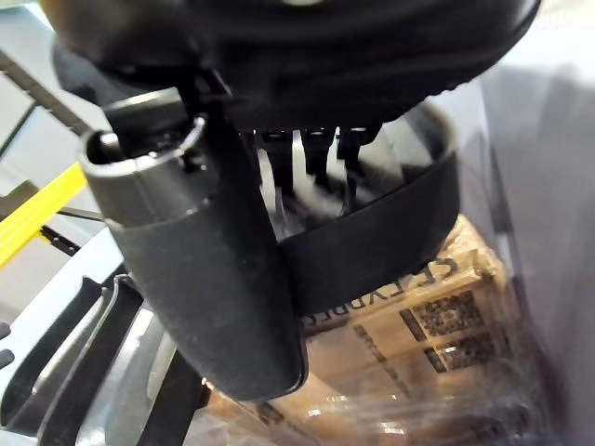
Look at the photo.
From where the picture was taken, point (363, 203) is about 3.4 inches away.
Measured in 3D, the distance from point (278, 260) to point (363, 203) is 1.3 inches.
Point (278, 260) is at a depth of 2.9 inches.
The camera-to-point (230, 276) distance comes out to 2.6 inches.
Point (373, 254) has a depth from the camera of 3.3 inches.
